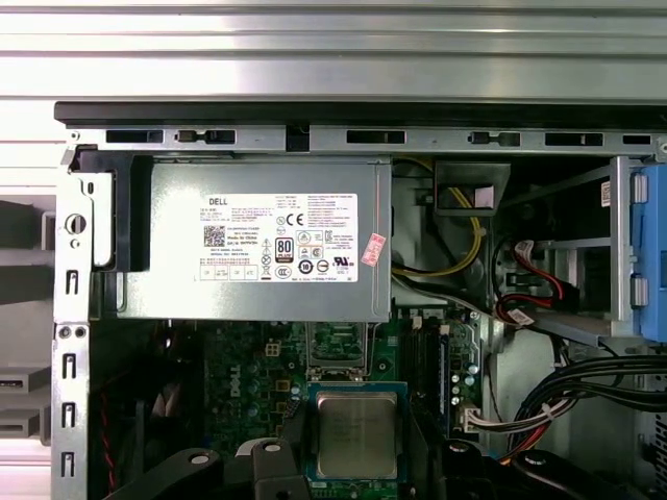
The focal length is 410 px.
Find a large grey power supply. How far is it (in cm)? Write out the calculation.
Position in the image: (263, 239)
Edges: (150, 239), (389, 239)
Size in pixels = 389 - 150 = 239 px
Physical size ≈ 11.6 cm
Distance = focal length * physical size / size in pixels = 410 * 11.6 / 239 = 19.9 cm
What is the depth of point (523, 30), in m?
0.358
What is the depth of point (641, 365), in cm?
25.5
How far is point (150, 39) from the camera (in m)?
0.362
